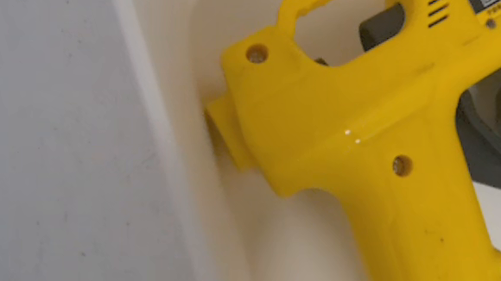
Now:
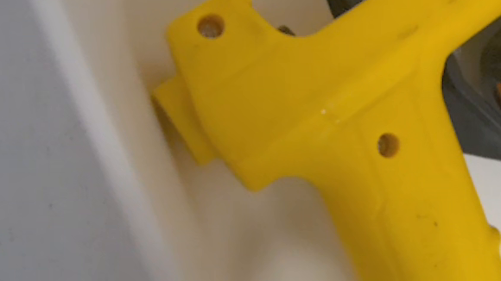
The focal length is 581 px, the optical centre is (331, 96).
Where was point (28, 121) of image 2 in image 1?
[112, 150]
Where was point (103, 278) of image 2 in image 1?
out of view
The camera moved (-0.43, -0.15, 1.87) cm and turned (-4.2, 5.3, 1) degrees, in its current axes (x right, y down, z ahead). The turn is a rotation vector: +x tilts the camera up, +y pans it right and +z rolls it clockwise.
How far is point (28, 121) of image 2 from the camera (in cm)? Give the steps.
Same point in image 1: (112, 150)
Lens distortion: small
Corrected for the turn = (112, 150) rotated by (4.2, -5.3, -1) degrees = (50, 113)
Disparity in x = 50 - 28 = 22 px
Pixels from centre = 50 - 331 = -281 px
Depth = (focal length × move right - pixels from centre × move ahead) / disparity = (581 × (-0.43) - (-281) × 1.87) / 22 = (-249.83 - (-525.47)) / 22 = 275.64 / 22 = 12.5 cm
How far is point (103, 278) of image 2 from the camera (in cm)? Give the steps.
Same point in image 1: out of view, so can't triangulate
Depth ≈ 12.7 cm
